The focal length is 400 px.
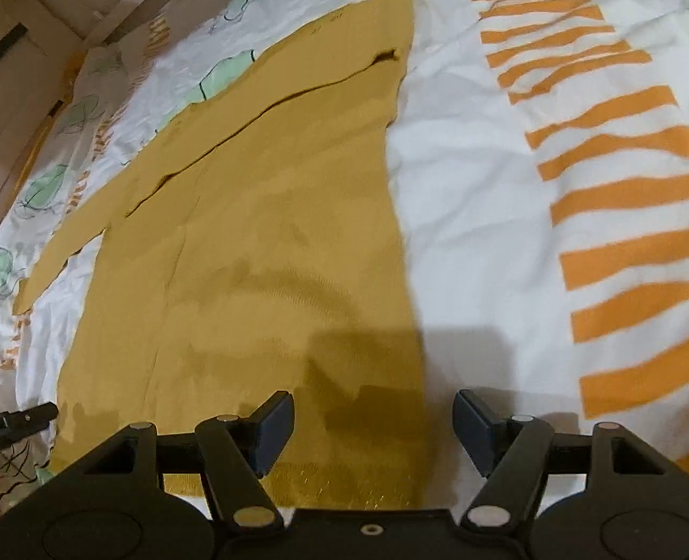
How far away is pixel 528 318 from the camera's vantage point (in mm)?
142

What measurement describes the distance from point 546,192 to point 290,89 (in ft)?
0.86

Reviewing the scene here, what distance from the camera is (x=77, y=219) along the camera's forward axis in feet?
1.86

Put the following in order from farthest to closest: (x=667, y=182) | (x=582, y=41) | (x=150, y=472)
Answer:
(x=582, y=41) > (x=667, y=182) > (x=150, y=472)

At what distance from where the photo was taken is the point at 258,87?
381mm

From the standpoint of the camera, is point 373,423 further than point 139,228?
No

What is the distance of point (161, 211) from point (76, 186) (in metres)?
0.57

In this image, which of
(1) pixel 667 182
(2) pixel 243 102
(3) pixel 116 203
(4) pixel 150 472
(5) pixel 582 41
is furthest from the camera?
(3) pixel 116 203

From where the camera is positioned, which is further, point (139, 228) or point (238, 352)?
point (139, 228)

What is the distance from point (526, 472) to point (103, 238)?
538 millimetres

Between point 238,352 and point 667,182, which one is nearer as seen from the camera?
point 667,182

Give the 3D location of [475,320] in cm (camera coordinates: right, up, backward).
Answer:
(5.3, -1.6, -15.5)

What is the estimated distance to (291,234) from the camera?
237 millimetres

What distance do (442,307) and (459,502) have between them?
8.1cm

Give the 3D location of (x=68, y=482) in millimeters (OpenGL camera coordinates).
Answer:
(-54, -37, -55)

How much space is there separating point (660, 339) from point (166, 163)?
1.632ft

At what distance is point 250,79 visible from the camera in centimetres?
40.9

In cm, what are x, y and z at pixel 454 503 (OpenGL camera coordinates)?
(3.8, -7.9, -12.1)

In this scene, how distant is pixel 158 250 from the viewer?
338mm

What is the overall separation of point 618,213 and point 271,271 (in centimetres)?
18.4

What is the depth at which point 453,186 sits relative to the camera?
197 mm

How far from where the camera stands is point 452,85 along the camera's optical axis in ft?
0.79

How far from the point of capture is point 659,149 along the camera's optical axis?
135mm
